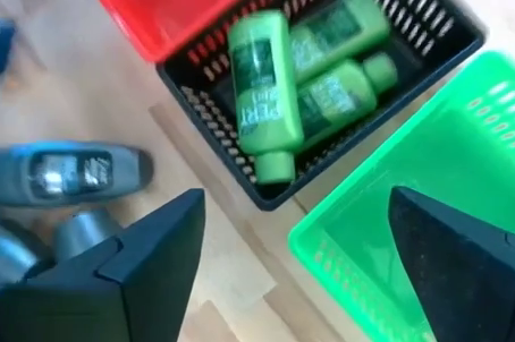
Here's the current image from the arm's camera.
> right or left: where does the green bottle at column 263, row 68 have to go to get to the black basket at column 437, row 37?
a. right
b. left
a
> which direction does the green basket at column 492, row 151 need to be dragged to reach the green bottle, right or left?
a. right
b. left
b
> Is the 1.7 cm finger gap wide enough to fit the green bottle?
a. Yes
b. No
b
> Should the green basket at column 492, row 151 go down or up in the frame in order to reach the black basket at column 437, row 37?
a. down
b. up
b
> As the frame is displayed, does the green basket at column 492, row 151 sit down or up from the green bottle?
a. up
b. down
b
